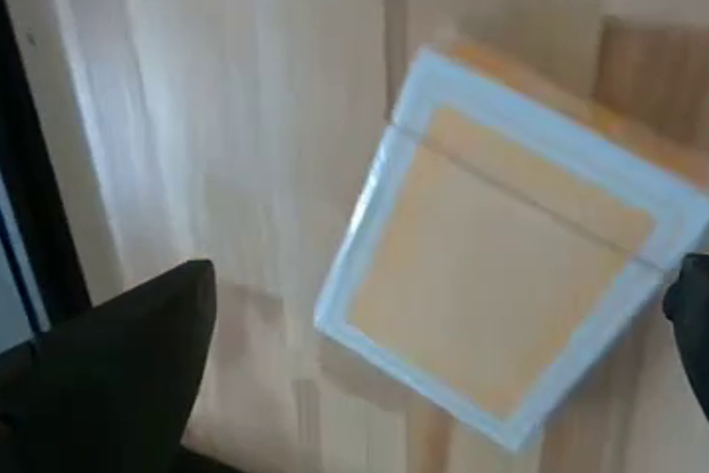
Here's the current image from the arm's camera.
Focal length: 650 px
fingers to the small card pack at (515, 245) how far 4.0 centimeters
